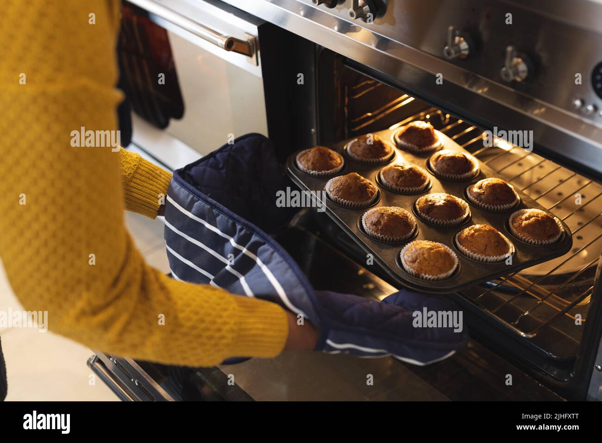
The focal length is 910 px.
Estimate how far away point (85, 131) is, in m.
0.79
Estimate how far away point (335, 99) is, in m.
1.21
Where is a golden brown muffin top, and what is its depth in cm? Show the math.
Location: (483, 240)
Endpoints: (459, 234), (509, 248)
Size in pixels = √((509 − 459)² + (248 − 234)²) = 52 px
Actual size ≈ 6.3 cm
Distance = focal length × actual size ÷ size in pixels = 910 × 6.3 ÷ 52 = 110.2 cm
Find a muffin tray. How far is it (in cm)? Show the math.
Location: (425, 229)
Endpoints: (288, 171), (558, 256)
Size in pixels = √((558 − 288)² + (256 − 171)²) = 283 px
Actual size ≈ 35.5 cm
Distance = focal length × actual size ÷ size in pixels = 910 × 35.5 ÷ 283 = 114.2 cm
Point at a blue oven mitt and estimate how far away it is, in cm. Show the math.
Location: (266, 271)
Endpoints: (172, 182), (437, 360)
Size in pixels = √((437 − 172)² + (360 − 182)²) = 319 px
Actual size ≈ 37.6 cm
Distance = focal length × actual size ÷ size in pixels = 910 × 37.6 ÷ 319 = 107.3 cm
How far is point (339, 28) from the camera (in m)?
1.05
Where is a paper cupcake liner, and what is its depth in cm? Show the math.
Location: (485, 257)
Endpoints: (458, 249), (513, 253)
Size in pixels = √((513 − 458)² + (253 − 249)²) = 55 px
Actual size ≈ 6.6 cm
Distance = focal length × actual size ÷ size in pixels = 910 × 6.6 ÷ 55 = 109.2 cm
